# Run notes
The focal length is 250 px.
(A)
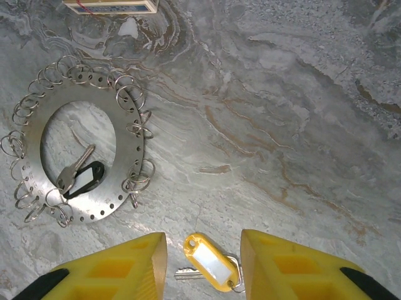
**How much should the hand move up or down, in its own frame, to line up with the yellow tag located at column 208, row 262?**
8.1 cm down.

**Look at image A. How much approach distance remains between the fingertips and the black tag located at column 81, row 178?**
Around 12.1 cm.

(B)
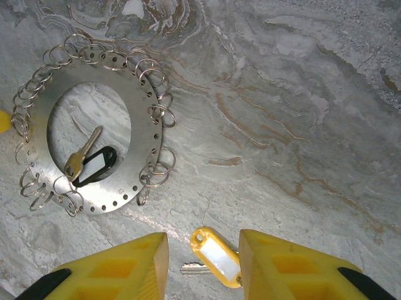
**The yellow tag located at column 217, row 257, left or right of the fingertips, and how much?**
1.0 cm to the right.

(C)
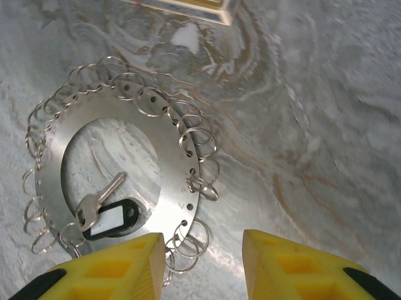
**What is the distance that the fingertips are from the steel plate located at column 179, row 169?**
Around 7.3 cm.

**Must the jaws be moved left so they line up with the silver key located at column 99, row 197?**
Yes.

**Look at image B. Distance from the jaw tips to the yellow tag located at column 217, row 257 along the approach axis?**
Around 5.5 cm.

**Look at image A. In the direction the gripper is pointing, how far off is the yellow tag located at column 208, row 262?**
Around 5.8 cm.

